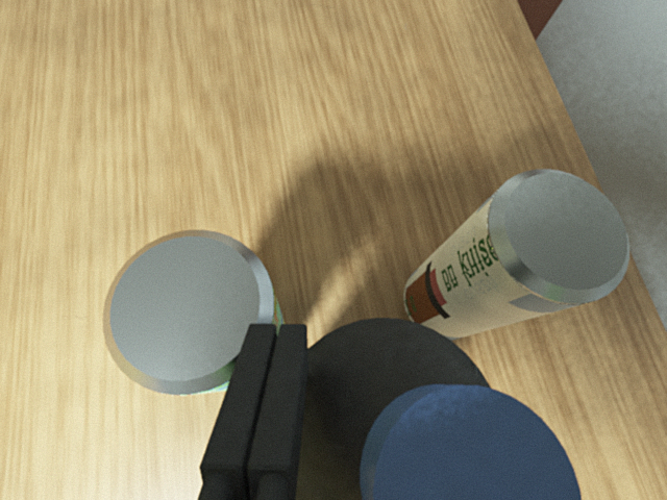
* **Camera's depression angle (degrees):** 71°
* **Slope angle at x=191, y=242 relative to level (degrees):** 2°
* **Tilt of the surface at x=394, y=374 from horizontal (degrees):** 61°
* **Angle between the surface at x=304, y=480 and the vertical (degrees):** 29°
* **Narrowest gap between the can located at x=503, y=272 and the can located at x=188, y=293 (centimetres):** 7.9 cm
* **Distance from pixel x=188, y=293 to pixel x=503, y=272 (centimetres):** 10.8 cm
